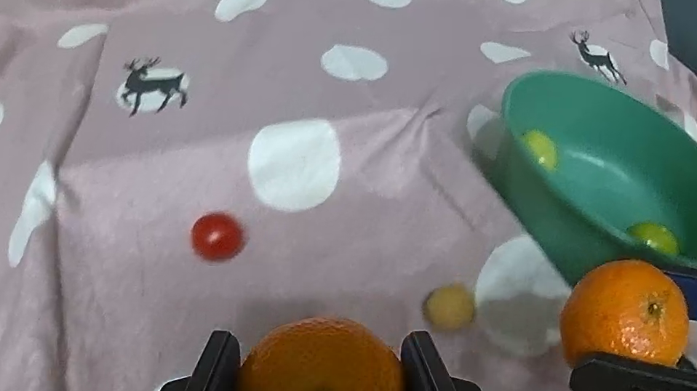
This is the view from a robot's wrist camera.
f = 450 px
<question>If the small yellow fruit at (449, 308) and the tomato at (218, 236) swapped places, on which side of the tomato at (218, 236) would the small yellow fruit at (449, 308) then be in the image, right or left?</question>
<answer>left</answer>
<question>If the wrist camera were aimed at the small yellow fruit at (449, 308), which way should it pan to aim at the tomato at (218, 236), right or left?</question>
<answer>left</answer>
<question>If this photo were mirrored side-to-side, on which side of centre would the green bowl at (626, 164) be: left or right?</question>
<answer>left</answer>
<question>After rotating the image 180 degrees, would the tomato at (218, 236) be shown lower than the small yellow fruit at (449, 308)?</question>
<answer>yes</answer>
